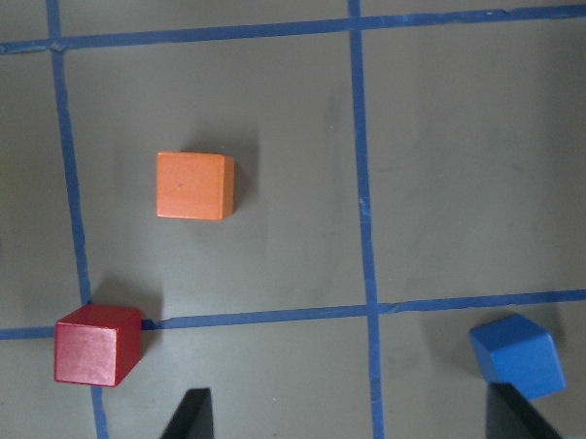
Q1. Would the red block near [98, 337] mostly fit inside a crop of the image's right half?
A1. No

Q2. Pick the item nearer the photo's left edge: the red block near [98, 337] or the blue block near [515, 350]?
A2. The red block

